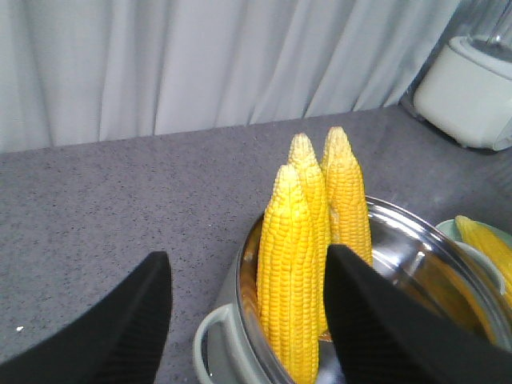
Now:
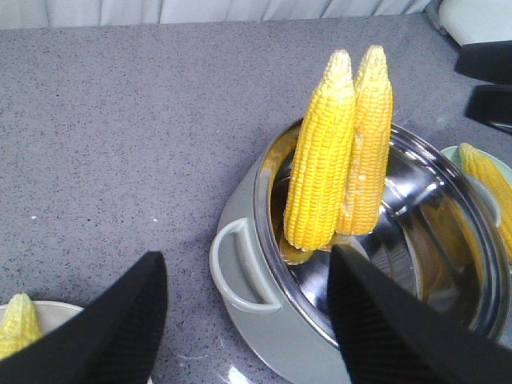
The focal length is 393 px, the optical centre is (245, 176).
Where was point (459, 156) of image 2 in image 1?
[458, 228]
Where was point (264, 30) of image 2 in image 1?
[250, 132]
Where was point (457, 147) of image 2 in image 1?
[453, 220]
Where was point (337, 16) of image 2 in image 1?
[318, 115]
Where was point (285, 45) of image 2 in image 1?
[271, 142]
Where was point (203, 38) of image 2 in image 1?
[194, 143]
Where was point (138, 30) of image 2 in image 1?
[133, 142]
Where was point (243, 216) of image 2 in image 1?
[228, 302]
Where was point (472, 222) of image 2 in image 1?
[472, 289]
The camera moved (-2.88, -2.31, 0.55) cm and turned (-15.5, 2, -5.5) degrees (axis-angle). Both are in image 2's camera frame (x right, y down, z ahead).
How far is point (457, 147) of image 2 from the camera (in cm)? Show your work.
Same point in image 1: (453, 220)
Lens distortion: small
Corrected for the turn = (453, 220) rotated by (15.5, -2, 5.5) degrees = (436, 132)
Disparity in x = 436 - 457 = -21 px
Pixels from centre = 436 - 245 = 191 px
Depth = (focal length × move right - pixels from centre × move ahead) / disparity = (393 × (-2.88) - 191 × 0.55) / (-21) = (-1131.84 - 105.05) / (-21) = -1236.89 / (-21) = 58.9 cm
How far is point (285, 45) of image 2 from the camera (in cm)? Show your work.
Same point in image 1: (271, 142)
Lens distortion: small
Corrected for the turn = (271, 142) rotated by (15.5, -2, 5.5) degrees = (267, 32)
Disparity in x = 267 - 285 = -18 px
Pixels from centre = 267 - 245 = 22 px
Depth = (focal length × move right - pixels from centre × move ahead) / disparity = (393 × (-2.88) - 22 × 0.55) / (-18) = (-1131.84 - 12.1) / (-18) = -1143.94 / (-18) = 63.6 cm
